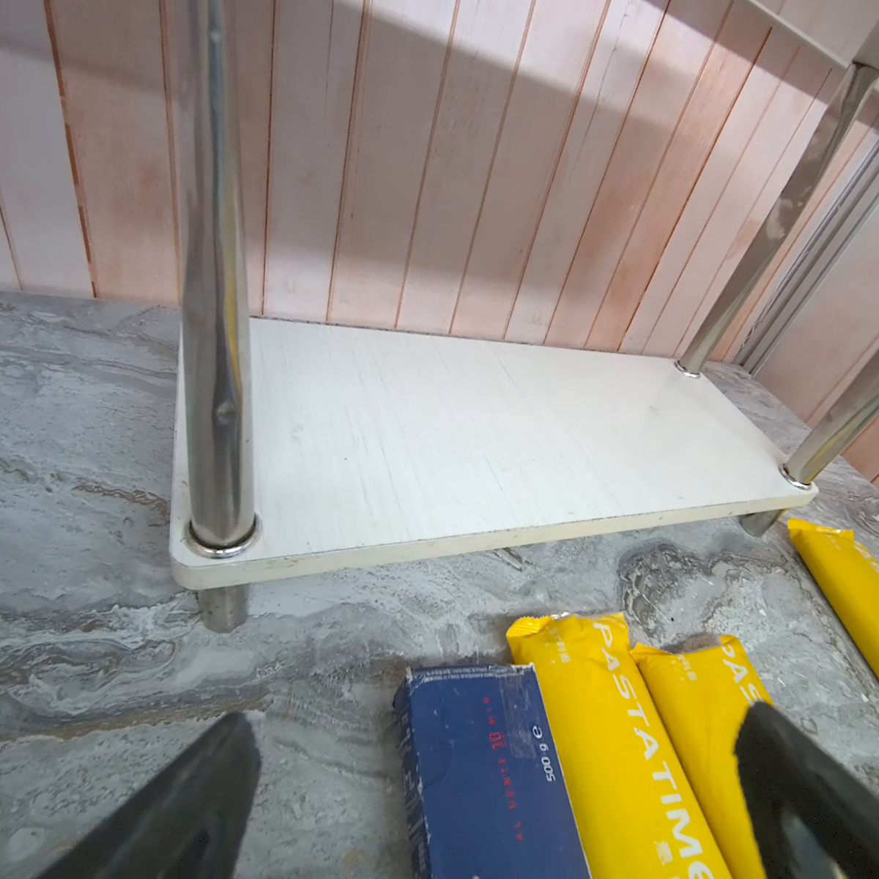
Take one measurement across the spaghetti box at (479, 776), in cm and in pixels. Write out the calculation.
Physical size: about 7.0 cm
Edge pixels: (404, 785), (559, 767)
Apparent size = sqrt((559 - 404)^2 + (785 - 767)^2) = 156 px
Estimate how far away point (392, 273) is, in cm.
53.9
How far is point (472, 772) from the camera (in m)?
0.21
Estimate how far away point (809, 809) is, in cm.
7.4
